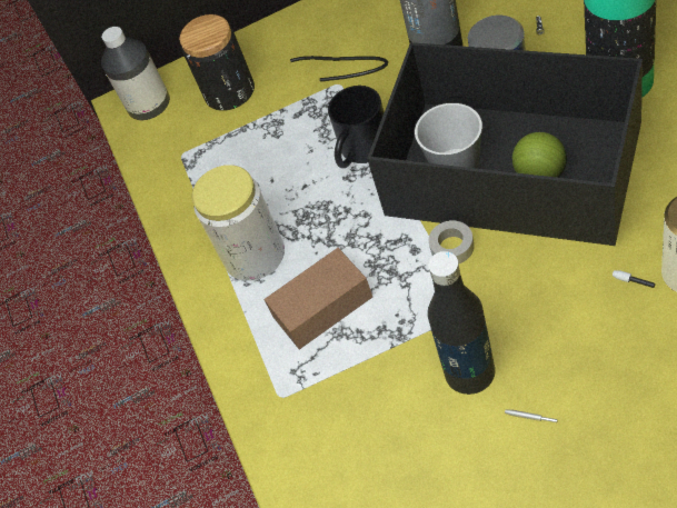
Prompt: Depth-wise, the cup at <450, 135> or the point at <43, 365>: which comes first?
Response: The cup at <450, 135>

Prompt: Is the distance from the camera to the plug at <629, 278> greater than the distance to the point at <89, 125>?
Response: No

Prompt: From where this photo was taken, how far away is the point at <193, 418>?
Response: 2.21 m

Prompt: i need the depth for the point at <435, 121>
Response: 1.41 m

